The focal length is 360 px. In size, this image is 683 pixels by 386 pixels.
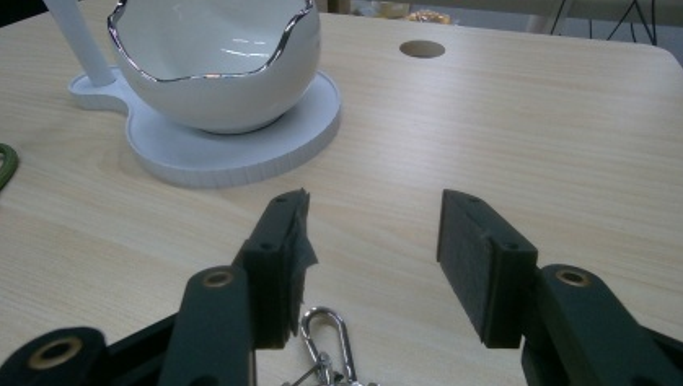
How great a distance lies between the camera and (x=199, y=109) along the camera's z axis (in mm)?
213

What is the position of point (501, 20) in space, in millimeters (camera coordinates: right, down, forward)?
(917, -992, 2021)

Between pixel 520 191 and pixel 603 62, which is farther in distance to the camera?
pixel 603 62

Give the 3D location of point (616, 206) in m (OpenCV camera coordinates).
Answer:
(0.170, 0.008, 0.218)

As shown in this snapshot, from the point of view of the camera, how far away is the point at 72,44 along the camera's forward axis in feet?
0.974

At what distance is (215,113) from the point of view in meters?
0.216

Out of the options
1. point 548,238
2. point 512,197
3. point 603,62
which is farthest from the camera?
point 603,62

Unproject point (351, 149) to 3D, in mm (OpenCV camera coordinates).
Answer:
(7, -33, 265)

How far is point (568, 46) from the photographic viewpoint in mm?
390

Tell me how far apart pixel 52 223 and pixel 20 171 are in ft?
0.242

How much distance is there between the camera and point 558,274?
6.8 centimetres

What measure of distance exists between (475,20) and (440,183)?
219.9 centimetres

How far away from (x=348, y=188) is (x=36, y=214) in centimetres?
20.1

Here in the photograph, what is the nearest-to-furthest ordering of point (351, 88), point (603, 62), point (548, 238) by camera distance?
point (548, 238) < point (351, 88) < point (603, 62)

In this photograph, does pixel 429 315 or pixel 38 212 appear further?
pixel 38 212

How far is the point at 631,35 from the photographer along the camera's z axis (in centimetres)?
154.3

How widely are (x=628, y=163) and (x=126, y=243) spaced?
33.3 centimetres

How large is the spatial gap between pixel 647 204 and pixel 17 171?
428mm

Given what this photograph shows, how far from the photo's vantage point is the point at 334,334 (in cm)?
16.4

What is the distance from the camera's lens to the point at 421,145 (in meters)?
0.267

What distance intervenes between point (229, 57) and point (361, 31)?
210mm

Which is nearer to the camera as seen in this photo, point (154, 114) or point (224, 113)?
point (224, 113)

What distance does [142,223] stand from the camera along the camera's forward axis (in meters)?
0.217
